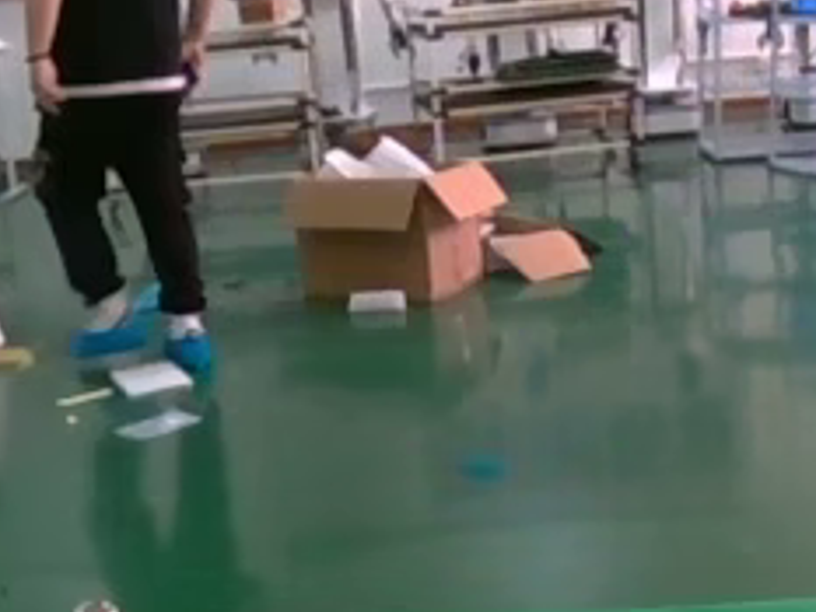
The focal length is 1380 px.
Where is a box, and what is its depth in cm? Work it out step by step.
Position in the image: (386, 229)
Opposite edges: (297, 244), (482, 231)
Size in the image = √((482 - 297)² + (244 - 231)²) = 185 px
True size ≈ 60.7 cm
Distance from the camera = focal length · true size / size in the image = 1380 · 60.7 / 185 = 452.8 cm
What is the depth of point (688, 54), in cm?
730.1
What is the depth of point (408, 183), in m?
4.25
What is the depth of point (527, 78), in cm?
686.2
